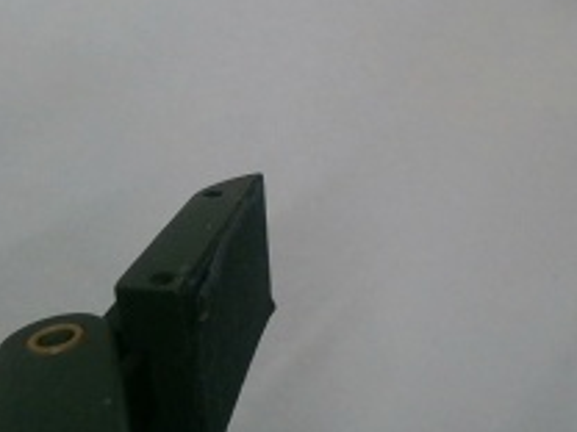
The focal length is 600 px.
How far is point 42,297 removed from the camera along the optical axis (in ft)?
0.527

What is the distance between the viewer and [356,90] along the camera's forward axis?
0.221 m

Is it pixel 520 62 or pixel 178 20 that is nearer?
pixel 178 20

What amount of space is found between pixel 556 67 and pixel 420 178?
0.106 m

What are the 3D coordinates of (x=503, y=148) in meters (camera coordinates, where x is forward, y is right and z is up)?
(0.224, 0.084, 0.026)

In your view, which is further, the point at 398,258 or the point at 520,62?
the point at 520,62

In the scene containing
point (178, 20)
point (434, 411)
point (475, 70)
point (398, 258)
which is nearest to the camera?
point (434, 411)

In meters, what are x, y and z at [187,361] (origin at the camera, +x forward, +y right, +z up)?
(0.076, -0.012, -0.018)

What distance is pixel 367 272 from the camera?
0.604 ft

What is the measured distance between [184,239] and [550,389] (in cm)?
14.2

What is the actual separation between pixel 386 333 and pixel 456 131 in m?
0.089

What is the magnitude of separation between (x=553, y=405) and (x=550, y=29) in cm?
18.2

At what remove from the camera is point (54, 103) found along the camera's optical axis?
189mm

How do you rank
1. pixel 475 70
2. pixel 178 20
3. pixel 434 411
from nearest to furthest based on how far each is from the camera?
pixel 434 411, pixel 178 20, pixel 475 70

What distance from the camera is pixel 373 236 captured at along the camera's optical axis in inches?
7.52

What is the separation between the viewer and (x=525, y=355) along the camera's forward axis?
18.1 centimetres

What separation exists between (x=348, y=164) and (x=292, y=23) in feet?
0.213

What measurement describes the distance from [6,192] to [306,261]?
82mm

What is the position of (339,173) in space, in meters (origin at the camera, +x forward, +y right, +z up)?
(0.200, 0.018, 0.014)

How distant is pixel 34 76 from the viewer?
193 mm

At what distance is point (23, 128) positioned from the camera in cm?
18.3

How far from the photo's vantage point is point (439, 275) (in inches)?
7.46

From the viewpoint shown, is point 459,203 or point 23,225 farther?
point 459,203
